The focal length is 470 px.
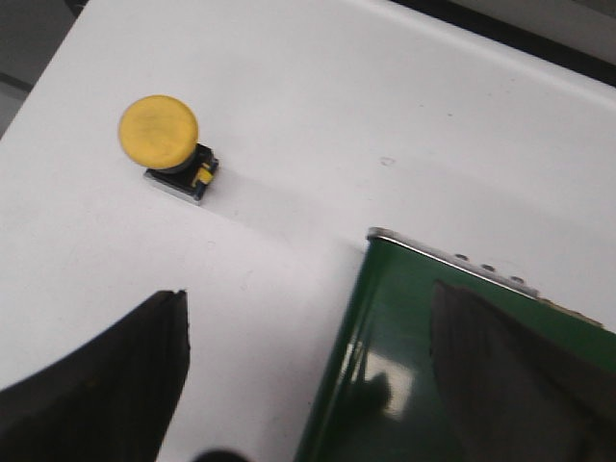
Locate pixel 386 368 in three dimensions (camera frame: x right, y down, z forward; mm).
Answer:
(35, 71, 212)

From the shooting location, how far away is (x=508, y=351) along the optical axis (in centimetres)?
8.6

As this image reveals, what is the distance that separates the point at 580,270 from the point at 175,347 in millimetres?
274

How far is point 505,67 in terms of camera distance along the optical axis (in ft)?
1.10

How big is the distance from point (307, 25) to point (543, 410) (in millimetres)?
310

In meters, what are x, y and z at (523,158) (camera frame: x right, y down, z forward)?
(0.143, -0.034, 0.316)

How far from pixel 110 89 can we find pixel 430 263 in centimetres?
23.5

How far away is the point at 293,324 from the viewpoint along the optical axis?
280 millimetres

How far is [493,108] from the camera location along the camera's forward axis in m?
0.33

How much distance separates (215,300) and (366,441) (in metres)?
0.12

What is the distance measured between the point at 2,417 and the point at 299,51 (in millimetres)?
303

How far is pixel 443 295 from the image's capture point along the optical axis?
11.7 centimetres

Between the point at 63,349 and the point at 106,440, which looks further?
the point at 63,349

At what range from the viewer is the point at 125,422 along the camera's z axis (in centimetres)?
8.4

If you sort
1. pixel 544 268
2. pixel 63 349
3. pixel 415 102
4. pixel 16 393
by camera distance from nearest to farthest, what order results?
pixel 16 393
pixel 63 349
pixel 544 268
pixel 415 102

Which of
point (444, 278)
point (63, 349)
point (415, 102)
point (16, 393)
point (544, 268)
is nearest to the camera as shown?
point (16, 393)

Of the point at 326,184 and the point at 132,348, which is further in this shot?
the point at 326,184

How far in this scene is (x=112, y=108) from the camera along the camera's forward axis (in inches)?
12.26

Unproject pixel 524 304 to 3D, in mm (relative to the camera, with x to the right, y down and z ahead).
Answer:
(99, 44, 219)

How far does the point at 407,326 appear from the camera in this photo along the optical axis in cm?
21.6

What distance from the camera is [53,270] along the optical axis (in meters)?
0.28

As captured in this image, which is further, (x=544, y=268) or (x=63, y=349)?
(x=544, y=268)

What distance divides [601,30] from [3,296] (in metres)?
0.40
